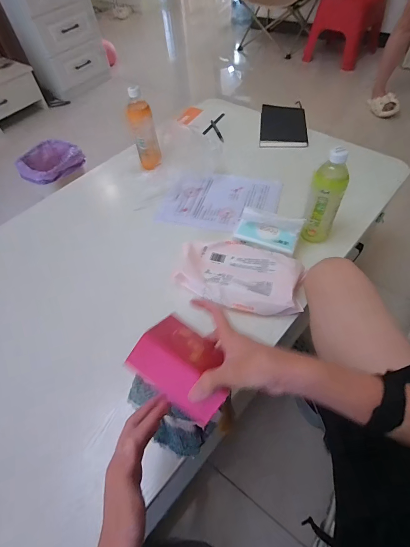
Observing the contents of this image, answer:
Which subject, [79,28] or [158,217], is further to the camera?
[79,28]

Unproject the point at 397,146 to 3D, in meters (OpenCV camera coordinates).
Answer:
(1.200, -0.790, 1.836)

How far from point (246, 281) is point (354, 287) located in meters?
0.196

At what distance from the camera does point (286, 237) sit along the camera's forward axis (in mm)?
612

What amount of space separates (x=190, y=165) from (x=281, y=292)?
46.5cm

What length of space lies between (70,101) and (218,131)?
5.298ft

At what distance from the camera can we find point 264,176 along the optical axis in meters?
0.849

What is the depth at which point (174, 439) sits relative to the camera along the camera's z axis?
453mm

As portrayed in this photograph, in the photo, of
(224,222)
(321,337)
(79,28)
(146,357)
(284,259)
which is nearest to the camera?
(146,357)

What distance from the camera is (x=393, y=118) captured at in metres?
1.763

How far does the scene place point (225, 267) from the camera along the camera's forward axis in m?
0.624

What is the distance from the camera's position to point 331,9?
6.543ft

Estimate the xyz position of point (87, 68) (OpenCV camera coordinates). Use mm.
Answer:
(-776, -1358, 1951)

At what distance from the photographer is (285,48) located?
7.448 ft

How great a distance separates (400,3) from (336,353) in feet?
7.901

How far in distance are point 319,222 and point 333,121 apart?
190.6 centimetres

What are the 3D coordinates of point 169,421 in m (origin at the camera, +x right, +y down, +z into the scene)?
(-0.055, 0.229, 0.455)

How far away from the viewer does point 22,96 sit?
1899mm

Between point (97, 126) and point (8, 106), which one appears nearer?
point (8, 106)

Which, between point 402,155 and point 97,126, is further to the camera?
point 97,126

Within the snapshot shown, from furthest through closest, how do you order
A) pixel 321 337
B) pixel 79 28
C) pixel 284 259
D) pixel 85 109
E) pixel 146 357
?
pixel 85 109 > pixel 79 28 > pixel 284 259 > pixel 321 337 > pixel 146 357

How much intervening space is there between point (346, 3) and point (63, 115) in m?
2.046

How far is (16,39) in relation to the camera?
184.3 cm
